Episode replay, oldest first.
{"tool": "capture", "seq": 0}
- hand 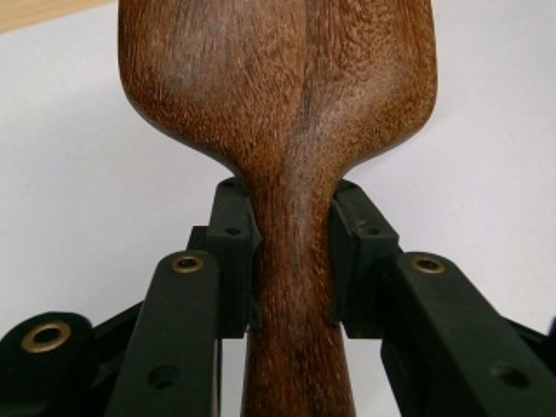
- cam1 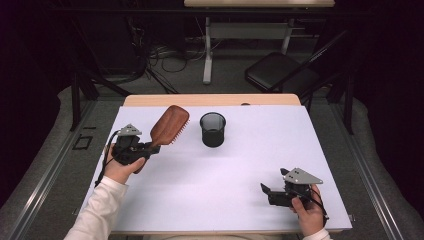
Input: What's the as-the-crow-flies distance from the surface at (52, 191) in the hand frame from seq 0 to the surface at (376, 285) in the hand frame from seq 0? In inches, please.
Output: Roughly 8.5 inches
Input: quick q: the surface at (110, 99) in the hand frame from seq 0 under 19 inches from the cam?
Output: Yep
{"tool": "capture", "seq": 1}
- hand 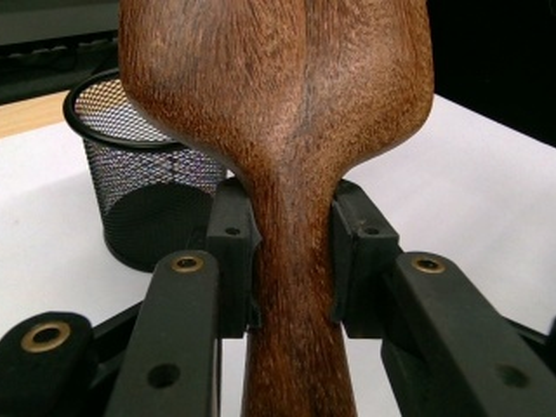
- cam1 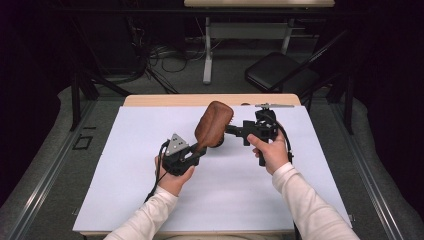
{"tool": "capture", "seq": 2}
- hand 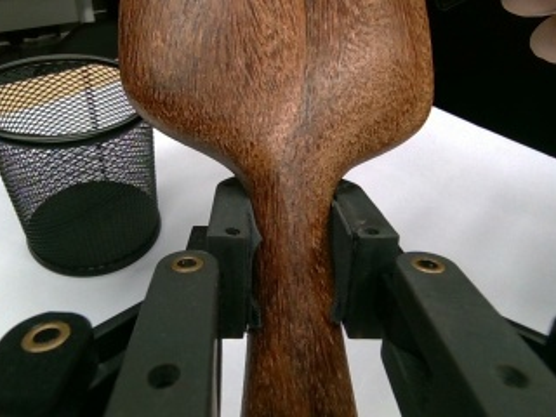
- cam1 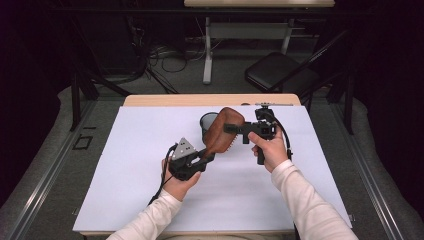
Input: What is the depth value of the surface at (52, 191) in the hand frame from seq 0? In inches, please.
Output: Roughly 8.8 inches
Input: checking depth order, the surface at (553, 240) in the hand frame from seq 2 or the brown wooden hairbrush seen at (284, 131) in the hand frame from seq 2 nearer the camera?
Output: The brown wooden hairbrush seen at (284, 131) in the hand frame from seq 2
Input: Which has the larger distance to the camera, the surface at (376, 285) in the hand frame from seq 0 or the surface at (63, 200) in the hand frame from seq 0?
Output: The surface at (63, 200) in the hand frame from seq 0
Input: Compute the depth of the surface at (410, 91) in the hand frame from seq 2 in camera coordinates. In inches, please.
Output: Roughly 3.9 inches
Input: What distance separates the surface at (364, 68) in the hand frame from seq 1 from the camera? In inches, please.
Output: Roughly 3.5 inches
